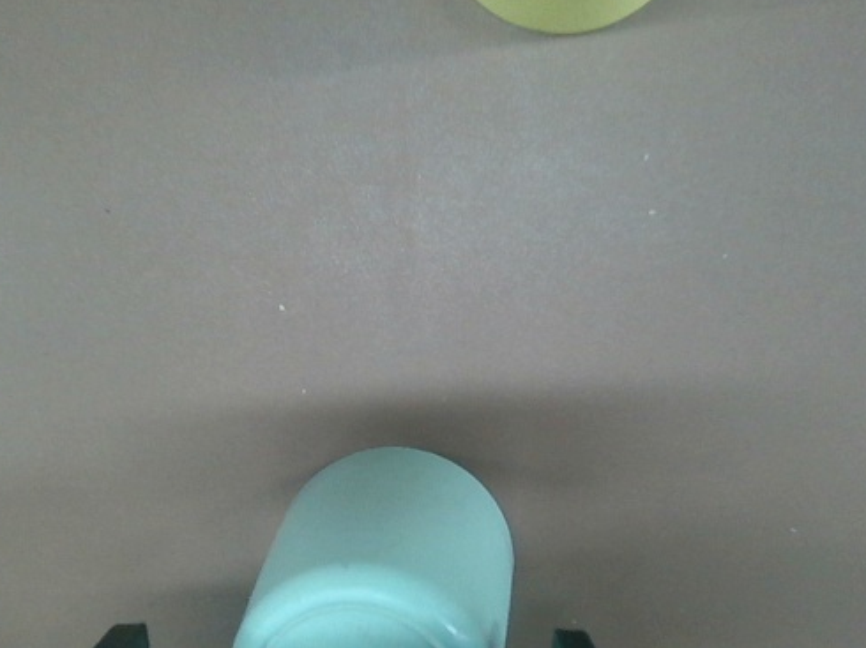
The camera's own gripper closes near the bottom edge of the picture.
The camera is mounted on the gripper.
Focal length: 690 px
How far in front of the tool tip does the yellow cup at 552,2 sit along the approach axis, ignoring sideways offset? 3.9 centimetres
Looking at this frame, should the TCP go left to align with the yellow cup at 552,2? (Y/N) N
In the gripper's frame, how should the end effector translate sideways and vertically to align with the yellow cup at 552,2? right by 5.2 centimetres and up by 16.4 centimetres
